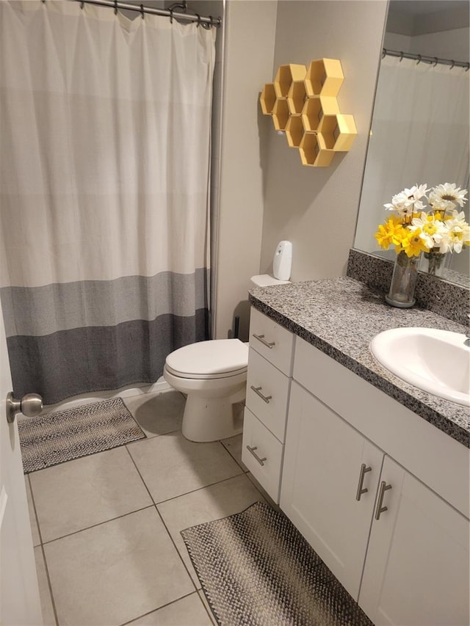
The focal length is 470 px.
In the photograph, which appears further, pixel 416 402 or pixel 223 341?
pixel 223 341

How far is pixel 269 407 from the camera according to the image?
172 cm

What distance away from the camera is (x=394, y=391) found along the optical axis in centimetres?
114

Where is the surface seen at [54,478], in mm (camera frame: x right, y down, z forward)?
(-794, 728, 2074)

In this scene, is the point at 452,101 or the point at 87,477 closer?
the point at 452,101

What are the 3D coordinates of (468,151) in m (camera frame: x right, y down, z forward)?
(0.74, -0.51, 1.49)

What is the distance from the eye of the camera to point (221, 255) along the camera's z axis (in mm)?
2543

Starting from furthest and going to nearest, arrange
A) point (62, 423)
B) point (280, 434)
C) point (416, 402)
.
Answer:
point (62, 423)
point (280, 434)
point (416, 402)

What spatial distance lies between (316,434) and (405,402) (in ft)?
1.41

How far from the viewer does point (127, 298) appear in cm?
245

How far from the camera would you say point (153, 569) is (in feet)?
5.49

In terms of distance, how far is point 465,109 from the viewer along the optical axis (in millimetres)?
1487

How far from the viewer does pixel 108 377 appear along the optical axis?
255cm

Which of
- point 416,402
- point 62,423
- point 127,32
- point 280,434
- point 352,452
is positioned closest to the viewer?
point 416,402

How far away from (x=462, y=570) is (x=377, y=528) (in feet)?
0.85

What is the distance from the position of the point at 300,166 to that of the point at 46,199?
3.87 ft

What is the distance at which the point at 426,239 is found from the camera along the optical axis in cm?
149

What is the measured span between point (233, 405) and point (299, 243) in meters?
0.89

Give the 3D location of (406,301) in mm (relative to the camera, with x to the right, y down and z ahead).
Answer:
(600, -39, 1649)

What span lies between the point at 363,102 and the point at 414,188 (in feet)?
1.63

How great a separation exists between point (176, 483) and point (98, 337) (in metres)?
0.85

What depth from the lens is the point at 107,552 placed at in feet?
5.68
